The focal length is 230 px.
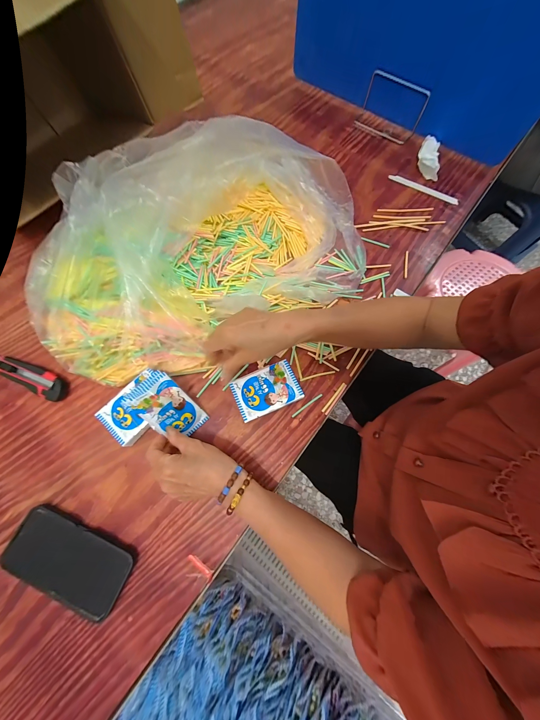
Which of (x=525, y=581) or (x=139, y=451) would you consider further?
(x=139, y=451)

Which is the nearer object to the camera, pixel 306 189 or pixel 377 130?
pixel 306 189

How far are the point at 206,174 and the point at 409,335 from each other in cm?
43.2

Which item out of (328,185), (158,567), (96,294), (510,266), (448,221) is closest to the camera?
(158,567)

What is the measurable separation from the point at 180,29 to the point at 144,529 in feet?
2.855

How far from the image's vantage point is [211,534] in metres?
0.330

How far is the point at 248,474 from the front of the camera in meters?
0.299

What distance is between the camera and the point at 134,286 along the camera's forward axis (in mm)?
321

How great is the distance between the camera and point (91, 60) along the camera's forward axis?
1.444ft

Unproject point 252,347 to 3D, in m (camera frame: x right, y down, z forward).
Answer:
(-0.022, -0.016, 0.288)

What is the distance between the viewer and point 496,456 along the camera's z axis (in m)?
0.199

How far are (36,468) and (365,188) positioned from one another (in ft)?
2.740

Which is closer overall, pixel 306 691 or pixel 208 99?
pixel 306 691

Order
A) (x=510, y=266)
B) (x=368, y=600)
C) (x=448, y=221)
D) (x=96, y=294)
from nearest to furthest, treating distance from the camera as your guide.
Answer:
(x=368, y=600)
(x=96, y=294)
(x=448, y=221)
(x=510, y=266)

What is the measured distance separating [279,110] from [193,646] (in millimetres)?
1156

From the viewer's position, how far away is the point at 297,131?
611 mm

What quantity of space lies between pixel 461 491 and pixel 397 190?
61.4 cm

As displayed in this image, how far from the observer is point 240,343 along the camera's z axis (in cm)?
28.7

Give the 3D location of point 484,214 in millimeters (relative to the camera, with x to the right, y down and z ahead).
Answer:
(1160, -790, 1235)

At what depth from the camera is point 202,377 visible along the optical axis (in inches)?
15.42

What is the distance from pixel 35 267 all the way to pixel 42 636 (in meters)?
0.509

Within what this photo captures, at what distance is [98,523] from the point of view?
33.1 cm

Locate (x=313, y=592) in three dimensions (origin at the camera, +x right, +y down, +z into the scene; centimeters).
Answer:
(4.9, 26.3, 25.8)
